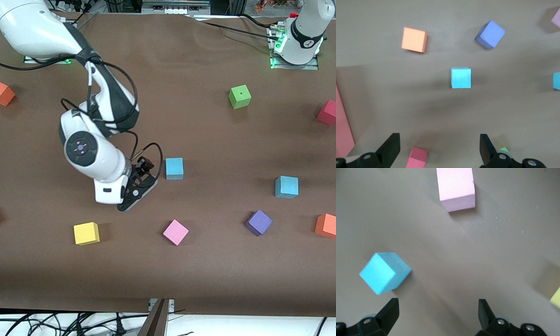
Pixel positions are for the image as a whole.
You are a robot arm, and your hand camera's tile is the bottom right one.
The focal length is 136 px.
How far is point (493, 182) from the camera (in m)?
0.277
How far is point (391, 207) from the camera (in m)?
0.325
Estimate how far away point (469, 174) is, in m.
0.223
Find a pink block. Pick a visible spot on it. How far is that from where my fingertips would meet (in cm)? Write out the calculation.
Where the fingertips would meet: pixel (439, 301), depth ~ 16.4 cm
Pink block: pixel (455, 188), depth ~ 22.8 cm
Forward = object depth - fingertip depth = 22.8 - 16.4 = 6.4 cm
Right of the fingertips ~ 2.2 cm
Down from the fingertips ~ -16.8 cm
Distance = sqrt(forward**2 + right**2 + down**2) = sqrt(6.4**2 + 2.2**2 + (-16.8)**2) = 18.1 cm
